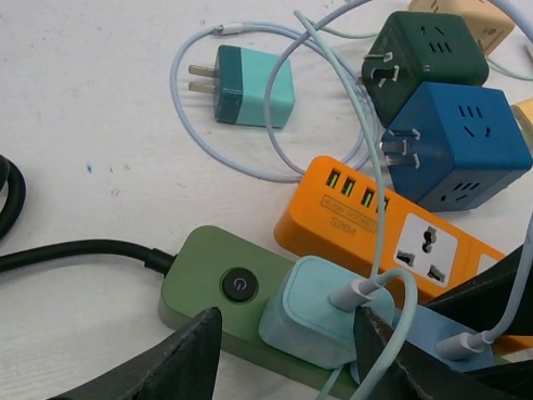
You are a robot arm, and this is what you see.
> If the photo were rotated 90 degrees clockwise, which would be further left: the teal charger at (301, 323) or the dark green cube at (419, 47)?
the teal charger
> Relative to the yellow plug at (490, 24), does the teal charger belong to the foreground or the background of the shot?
the foreground
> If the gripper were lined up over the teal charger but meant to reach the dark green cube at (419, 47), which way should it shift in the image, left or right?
right
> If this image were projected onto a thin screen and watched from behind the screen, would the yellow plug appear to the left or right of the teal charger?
left
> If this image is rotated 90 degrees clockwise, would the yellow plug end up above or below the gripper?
below
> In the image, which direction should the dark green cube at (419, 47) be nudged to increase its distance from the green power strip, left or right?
right
